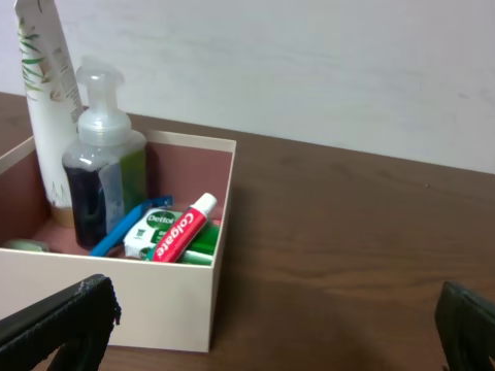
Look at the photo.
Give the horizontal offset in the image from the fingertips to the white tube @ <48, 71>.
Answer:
174 mm to the left, approximately.
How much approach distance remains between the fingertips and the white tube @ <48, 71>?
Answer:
Around 197 mm forward.
